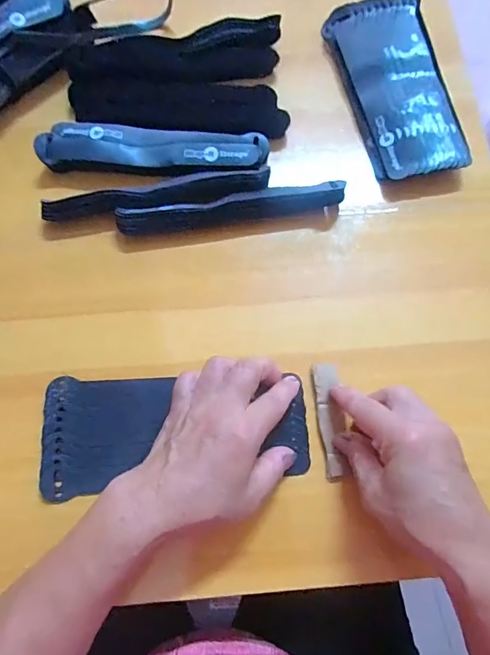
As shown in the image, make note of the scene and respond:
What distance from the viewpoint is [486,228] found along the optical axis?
1.290ft

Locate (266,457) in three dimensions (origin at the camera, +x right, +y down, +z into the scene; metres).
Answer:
(0.016, 0.092, 0.306)

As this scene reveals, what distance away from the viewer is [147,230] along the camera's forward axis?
15.23 inches

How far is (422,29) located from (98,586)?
1.819 ft

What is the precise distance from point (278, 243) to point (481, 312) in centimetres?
18.9

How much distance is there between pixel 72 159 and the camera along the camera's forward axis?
0.392 m

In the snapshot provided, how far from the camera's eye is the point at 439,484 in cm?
24.8

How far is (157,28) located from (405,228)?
0.331 metres

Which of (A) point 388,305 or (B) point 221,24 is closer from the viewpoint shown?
(A) point 388,305

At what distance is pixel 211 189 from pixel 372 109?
17.4 centimetres

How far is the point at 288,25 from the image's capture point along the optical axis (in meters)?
0.463

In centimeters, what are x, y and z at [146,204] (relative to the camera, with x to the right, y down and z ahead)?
(-8.5, -10.6, 37.8)

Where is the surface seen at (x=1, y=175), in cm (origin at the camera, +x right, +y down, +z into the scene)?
(-23.0, -14.3, 41.2)

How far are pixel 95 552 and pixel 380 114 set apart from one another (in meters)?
0.426

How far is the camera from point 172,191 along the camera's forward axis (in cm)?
37.8

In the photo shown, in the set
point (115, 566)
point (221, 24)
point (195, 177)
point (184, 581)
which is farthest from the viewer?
point (221, 24)

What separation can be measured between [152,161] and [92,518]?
29.0 cm

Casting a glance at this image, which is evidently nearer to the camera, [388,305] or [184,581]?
[184,581]

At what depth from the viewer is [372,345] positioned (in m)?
0.391

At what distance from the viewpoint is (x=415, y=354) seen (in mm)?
385

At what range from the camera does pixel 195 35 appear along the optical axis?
1.416ft

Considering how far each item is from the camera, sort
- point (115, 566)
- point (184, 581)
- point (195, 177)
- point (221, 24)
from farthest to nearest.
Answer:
point (221, 24)
point (195, 177)
point (184, 581)
point (115, 566)

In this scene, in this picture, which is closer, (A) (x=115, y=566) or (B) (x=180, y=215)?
(A) (x=115, y=566)
